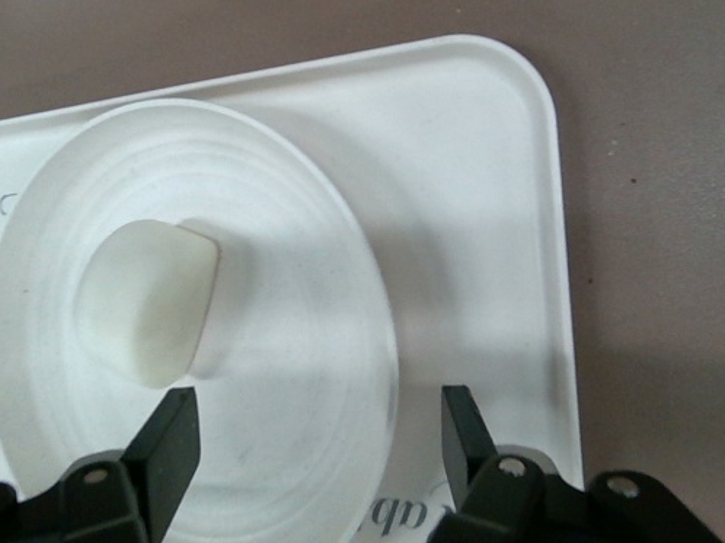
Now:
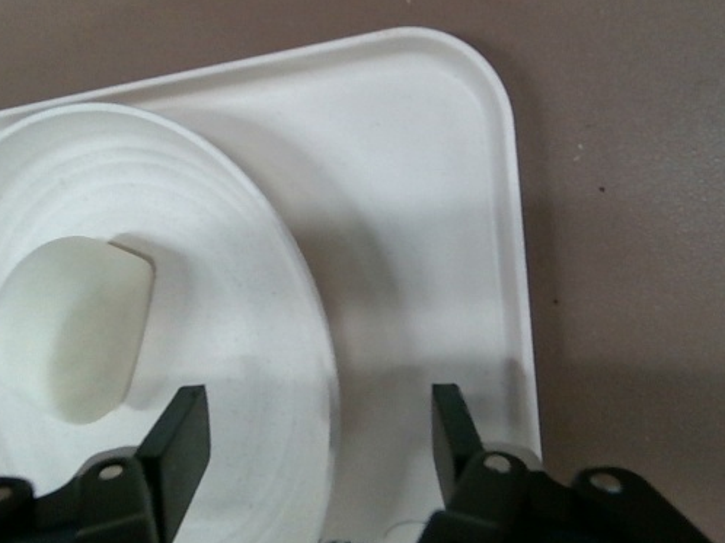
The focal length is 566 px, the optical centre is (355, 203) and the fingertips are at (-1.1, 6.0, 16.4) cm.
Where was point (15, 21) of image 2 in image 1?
[89, 23]
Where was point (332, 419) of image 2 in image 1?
[390, 396]
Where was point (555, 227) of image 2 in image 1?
[590, 214]
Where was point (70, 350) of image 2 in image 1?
[151, 319]
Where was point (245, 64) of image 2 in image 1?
[309, 66]
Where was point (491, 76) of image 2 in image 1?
[536, 79]
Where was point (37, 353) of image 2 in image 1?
[123, 320]
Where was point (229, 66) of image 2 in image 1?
[294, 67]
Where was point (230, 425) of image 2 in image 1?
[289, 392]
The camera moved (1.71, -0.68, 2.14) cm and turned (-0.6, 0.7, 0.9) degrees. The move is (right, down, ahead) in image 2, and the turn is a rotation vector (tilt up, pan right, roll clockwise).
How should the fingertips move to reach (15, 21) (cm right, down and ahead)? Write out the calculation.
Match in image 1: (89, 23)
Lens distortion: small
With the camera's turn undone = (89, 23) rotated by (0.6, -0.7, -0.9) degrees = (77, 20)
Shift in x = 77 - 15 = 62 px
Pixels from centre = 77 - 355 = -278 px
Depth = (focal length * move right - pixels from centre * move ahead) / shift = (566 * 1.71 - (-278) * 2.14) / 62 = (967.86 - (-594.92)) / 62 = 1562.78 / 62 = 25.2 cm
Right of the camera: about -15.4 cm
Down from the camera: about -8.2 cm
Offset = (right, down, depth) - fingertips = (-15.4, -8.2, 25.2) - (-1.1, 6.0, 16.4) = (-14.3, -14.2, 8.8) cm
Between the fingers? no
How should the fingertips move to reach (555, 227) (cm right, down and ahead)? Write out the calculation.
Match in image 1: (590, 214)
Lens distortion: small
With the camera's turn undone = (590, 214) rotated by (0.6, -0.7, -0.9) degrees = (582, 204)
Shift in x = 582 - 555 = 27 px
Pixels from centre = 582 - 355 = 227 px
Depth = (focal length * move right - pixels from centre * move ahead) / shift = (566 * 1.71 - 227 * 2.14) / 27 = (967.86 - 485.78) / 27 = 482.08 / 27 = 17.9 cm
Right of the camera = (x - centre x) * depth / focal length = (555 - 355) * 17.9 / 566 = 6.3 cm
Down from the camera = (y - centre y) * depth / focal length = (227 - 203) * 17.9 / 566 = 0.8 cm
Offset = (right, down, depth) - fingertips = (6.3, 0.8, 17.9) - (-1.1, 6.0, 16.4) = (7.4, -5.2, 1.5) cm
Between the fingers? no
